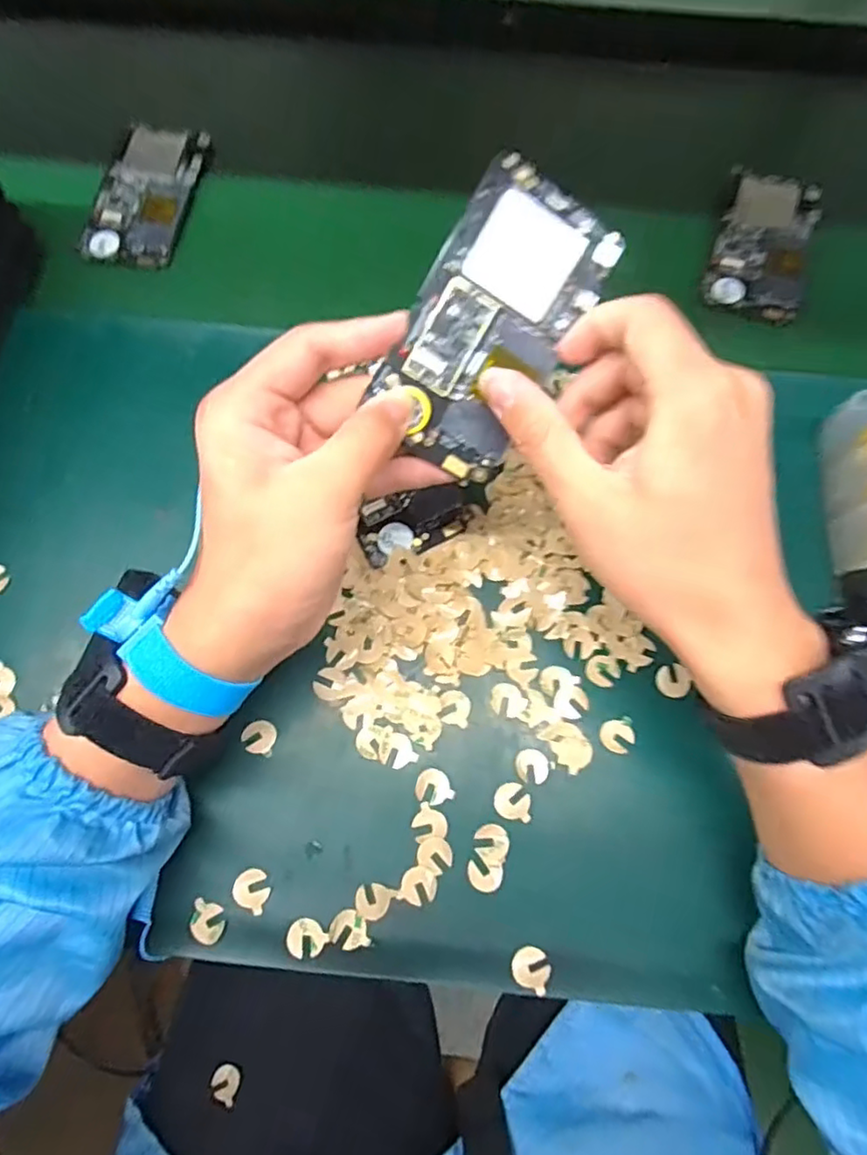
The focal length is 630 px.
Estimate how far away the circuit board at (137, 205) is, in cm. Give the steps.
Edge pixels: (172, 131), (120, 264)
Physical span ≈ 10.1 cm
Apparent span = √((172 − 120)² + (264 − 131)²) = 143 px
Depth = focal length × physical span ÷ apparent span = 630 × 10.1 ÷ 143 = 44.5 cm
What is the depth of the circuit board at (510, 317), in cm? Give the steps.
Edge pixels: (567, 193), (413, 456)
Physical span ≈ 13.2 cm
Apparent span = √((567 − 413)² + (456 − 193)²) = 305 px
Depth = focal length × physical span ÷ apparent span = 630 × 13.2 ÷ 305 = 27.3 cm
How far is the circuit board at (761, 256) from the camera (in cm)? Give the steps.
Edge pixels: (782, 177), (748, 316)
Physical span ≈ 10.1 cm
Apparent span = √((782 − 748)² + (316 − 177)²) = 143 px
Depth = focal length × physical span ÷ apparent span = 630 × 10.1 ÷ 143 = 44.5 cm
